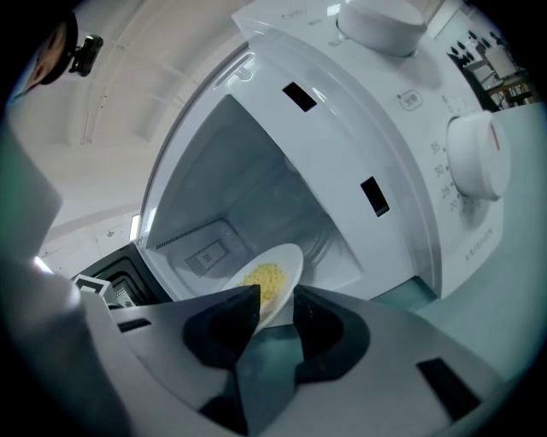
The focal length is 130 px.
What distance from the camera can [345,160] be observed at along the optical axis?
6.8 centimetres

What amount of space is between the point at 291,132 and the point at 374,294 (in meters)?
0.149

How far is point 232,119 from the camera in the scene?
0.100 metres

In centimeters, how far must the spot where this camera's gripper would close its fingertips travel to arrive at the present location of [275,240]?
30.2

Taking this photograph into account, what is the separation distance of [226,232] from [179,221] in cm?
19.0

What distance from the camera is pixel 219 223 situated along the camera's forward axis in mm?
390

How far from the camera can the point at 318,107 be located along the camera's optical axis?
61 mm

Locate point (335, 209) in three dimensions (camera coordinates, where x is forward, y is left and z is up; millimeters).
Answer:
(80, -39, 7)

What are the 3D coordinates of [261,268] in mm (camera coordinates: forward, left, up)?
(150, 16, -58)

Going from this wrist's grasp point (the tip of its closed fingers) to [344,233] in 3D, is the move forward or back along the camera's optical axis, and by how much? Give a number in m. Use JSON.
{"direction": "back", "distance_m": 0.023}

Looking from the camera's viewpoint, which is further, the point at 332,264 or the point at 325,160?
the point at 332,264

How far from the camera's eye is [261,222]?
409mm

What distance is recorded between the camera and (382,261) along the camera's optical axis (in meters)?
0.079

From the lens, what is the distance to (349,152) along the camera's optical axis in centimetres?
6.5

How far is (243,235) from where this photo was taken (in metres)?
0.429

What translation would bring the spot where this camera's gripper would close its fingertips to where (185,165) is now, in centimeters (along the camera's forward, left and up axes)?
(0.6, 8.5, 11.0)

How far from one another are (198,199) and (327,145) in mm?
215

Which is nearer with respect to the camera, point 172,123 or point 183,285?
point 172,123

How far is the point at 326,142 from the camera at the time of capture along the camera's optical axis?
0.068 metres

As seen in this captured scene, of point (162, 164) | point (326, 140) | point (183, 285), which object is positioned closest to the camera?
point (326, 140)

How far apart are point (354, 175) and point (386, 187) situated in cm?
2.1

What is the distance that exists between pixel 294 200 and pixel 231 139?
25.7cm

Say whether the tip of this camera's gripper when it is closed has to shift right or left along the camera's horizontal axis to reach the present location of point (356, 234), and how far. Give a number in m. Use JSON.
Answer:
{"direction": "right", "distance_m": 0.063}

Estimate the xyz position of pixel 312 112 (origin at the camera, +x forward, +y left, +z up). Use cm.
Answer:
(6.4, -2.2, 6.6)

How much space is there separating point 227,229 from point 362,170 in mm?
404

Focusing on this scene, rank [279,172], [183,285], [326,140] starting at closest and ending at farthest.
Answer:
1. [326,140]
2. [183,285]
3. [279,172]

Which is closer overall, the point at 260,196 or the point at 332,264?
the point at 332,264
